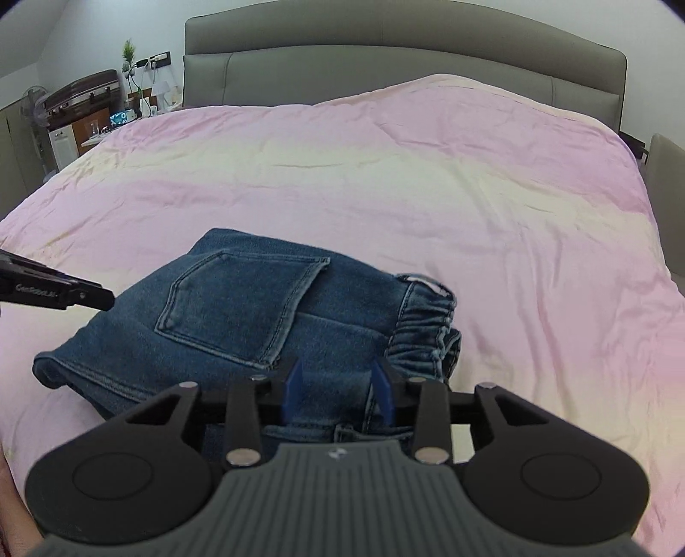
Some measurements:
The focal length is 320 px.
> Of the two, the surface at x=174, y=199 and the surface at x=185, y=88, which one is farther back?
A. the surface at x=174, y=199
B. the surface at x=185, y=88
B.
> Report the depth value at the surface at x=114, y=92.
A. 235 centimeters
B. 147 centimeters
B.
> Is the distance from the camera to the surface at x=445, y=92 greater than the distance to the surface at x=216, y=35?
A. No
B. Yes
A.
> Give me the depth of the surface at x=131, y=85.
A. 148 centimeters
B. 212 centimeters
C. 103 centimeters
D. 71 centimeters
A.
